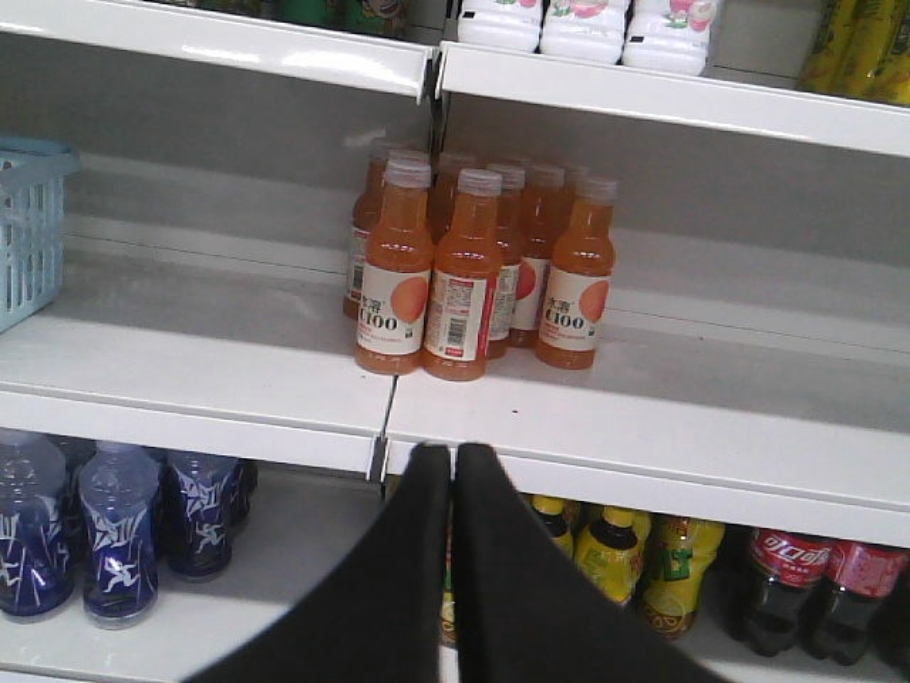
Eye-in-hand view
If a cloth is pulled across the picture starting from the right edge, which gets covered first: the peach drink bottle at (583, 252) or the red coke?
the red coke
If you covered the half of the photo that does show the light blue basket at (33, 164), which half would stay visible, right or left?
right
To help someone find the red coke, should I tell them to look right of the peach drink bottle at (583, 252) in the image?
yes
